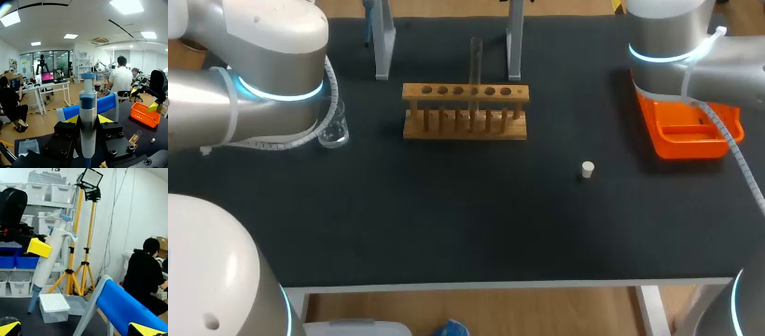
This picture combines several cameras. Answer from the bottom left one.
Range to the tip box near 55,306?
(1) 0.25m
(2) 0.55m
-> 2
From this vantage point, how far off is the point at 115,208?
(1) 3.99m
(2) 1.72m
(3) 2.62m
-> 3
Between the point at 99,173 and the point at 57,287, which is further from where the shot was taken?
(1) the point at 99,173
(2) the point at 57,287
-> 2
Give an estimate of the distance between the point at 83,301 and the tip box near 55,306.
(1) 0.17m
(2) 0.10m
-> 1
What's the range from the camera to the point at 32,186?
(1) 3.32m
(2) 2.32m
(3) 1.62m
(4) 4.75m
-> 3
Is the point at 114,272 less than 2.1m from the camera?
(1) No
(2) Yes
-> 1
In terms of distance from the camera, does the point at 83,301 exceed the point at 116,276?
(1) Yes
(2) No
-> 2
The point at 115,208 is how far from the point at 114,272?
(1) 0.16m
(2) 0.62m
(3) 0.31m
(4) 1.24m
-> 4
